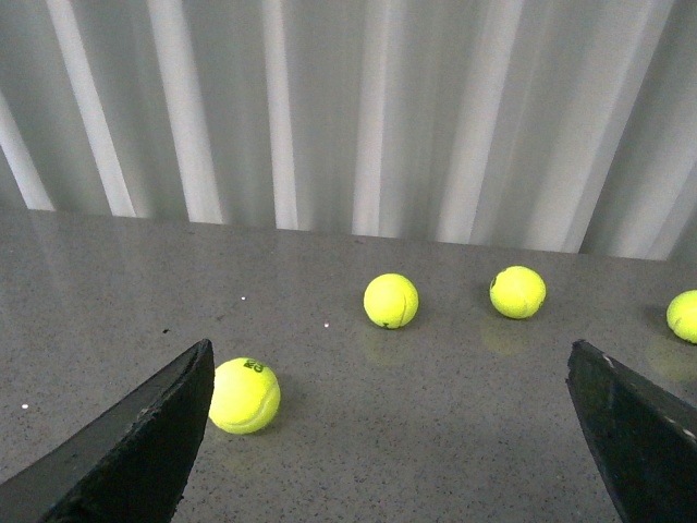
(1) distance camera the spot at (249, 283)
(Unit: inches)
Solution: 24.2
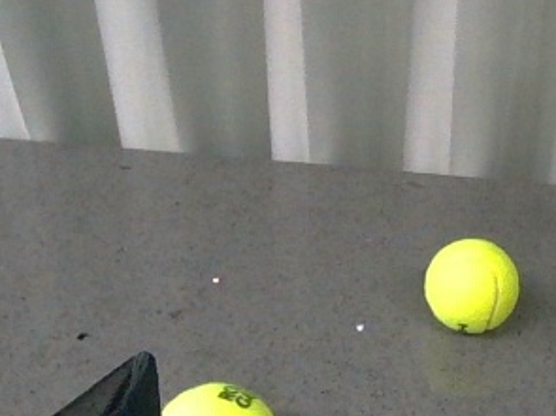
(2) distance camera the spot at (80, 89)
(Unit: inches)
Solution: 32.2
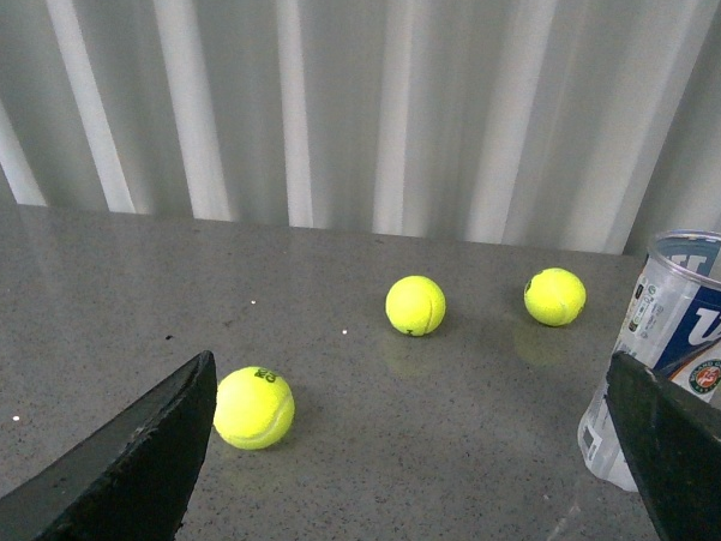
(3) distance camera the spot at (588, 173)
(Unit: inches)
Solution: 27.3
